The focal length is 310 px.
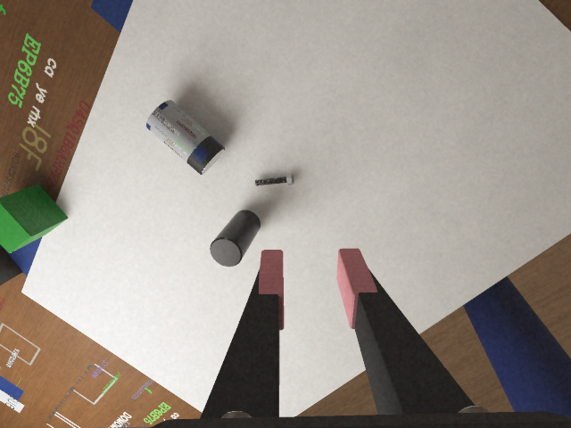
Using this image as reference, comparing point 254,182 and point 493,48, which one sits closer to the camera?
point 493,48

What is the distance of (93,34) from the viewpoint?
0.274 meters

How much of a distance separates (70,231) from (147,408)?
0.318m

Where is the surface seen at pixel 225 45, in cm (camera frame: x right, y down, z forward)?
(-5.0, -14.0, 25.6)

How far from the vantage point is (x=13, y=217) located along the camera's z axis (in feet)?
1.037

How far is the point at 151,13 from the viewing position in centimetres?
25.8

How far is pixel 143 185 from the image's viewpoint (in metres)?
0.327

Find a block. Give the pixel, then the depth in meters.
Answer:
[28, 217], 0.327 meters

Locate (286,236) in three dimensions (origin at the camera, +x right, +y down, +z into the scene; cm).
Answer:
(0.1, 2.3, 31.9)

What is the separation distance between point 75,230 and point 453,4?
43.3 centimetres

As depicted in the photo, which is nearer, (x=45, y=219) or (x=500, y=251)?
(x=500, y=251)

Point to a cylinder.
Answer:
[235,238]

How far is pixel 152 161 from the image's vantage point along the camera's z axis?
31.4 centimetres

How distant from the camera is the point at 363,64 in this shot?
243 mm

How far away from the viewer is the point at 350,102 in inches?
10.06

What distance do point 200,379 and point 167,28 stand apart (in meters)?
0.429

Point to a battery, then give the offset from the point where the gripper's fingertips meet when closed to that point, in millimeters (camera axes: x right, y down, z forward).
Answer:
[185,136], offset (-94, -84, 147)

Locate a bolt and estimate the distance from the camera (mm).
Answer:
[277,180], 289 mm

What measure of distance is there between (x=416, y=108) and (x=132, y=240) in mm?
325

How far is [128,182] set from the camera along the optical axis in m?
0.329

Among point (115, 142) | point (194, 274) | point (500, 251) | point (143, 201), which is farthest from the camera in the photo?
point (194, 274)
